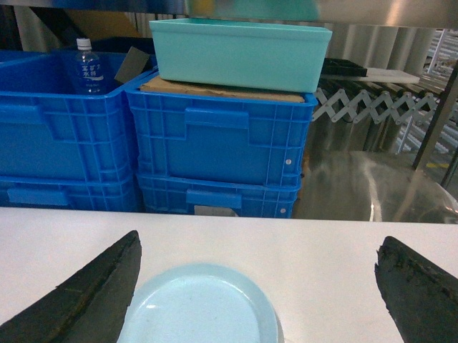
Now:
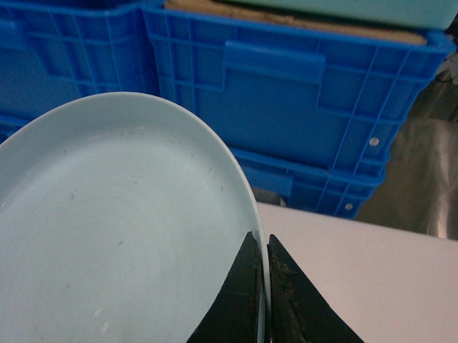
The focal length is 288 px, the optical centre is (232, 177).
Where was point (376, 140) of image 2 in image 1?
[289, 160]
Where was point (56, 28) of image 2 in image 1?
[67, 108]
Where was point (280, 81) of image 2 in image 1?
[223, 129]
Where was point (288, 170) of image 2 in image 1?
[236, 189]
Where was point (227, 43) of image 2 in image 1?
[187, 109]
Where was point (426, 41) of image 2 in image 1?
[304, 99]
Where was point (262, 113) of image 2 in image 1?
[213, 151]
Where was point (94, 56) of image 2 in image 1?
[93, 124]
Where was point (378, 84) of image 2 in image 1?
[282, 126]
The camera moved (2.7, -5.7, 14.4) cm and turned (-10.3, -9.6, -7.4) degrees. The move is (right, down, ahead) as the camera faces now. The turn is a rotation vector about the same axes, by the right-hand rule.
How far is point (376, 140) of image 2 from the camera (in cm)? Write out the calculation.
Match in image 1: (289, 160)
Lens distortion: small
With the camera's turn undone = (289, 160) rotated by (10.3, 9.6, 7.4) degrees = (349, 116)
Shift in x = 349 − 376 = -27 px
Pixels from centre = 349 − 232 = 117 px
Depth = (focal length × move right − pixels from centre × move ahead) ÷ shift = (288 × 2.7 − 117 × 14.4) ÷ (-27) = (777.6 − 1684.8) ÷ (-27) = -907.2 ÷ (-27) = 33.6 cm
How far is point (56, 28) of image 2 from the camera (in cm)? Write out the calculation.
Match in image 1: (67, 108)
Lens distortion: small
With the camera's turn undone = (67, 108) rotated by (10.3, 9.6, 7.4) degrees = (131, 40)
Shift in x = 131 − 56 = 75 px
Pixels from centre = 131 − 232 = -101 px
Depth = (focal length × move right − pixels from centre × move ahead) ÷ shift = (288 × 2.7 − (-101) × 14.4) ÷ 75 = (777.6 − (-1454.4)) ÷ 75 = 2232 ÷ 75 = 29.8 cm
